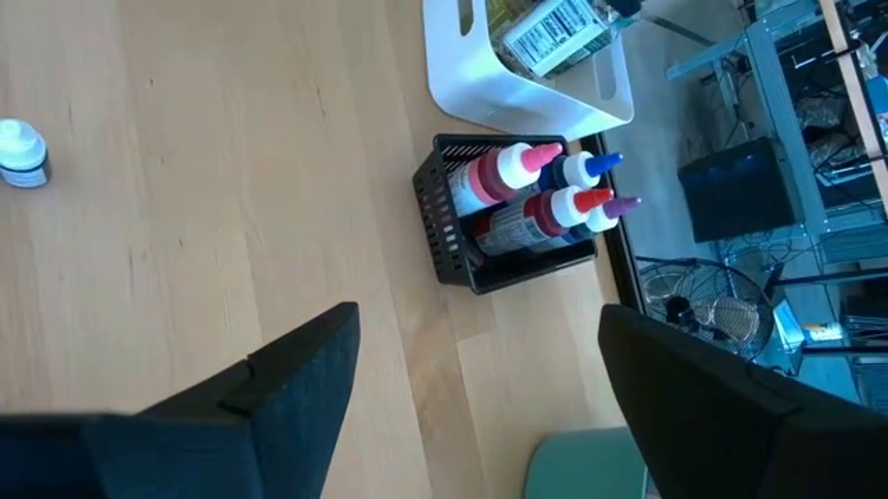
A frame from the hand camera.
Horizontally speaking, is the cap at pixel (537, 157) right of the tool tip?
yes
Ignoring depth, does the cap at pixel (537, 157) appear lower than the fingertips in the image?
no
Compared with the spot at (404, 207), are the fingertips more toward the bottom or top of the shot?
bottom
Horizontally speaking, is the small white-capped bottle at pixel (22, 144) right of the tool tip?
no
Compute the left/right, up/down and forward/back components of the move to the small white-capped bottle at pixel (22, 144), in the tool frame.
left by 18.3 cm, up by 3.0 cm and forward by 9.1 cm
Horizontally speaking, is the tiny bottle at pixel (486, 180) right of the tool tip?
yes
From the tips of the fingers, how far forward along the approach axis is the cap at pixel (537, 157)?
18.9 cm
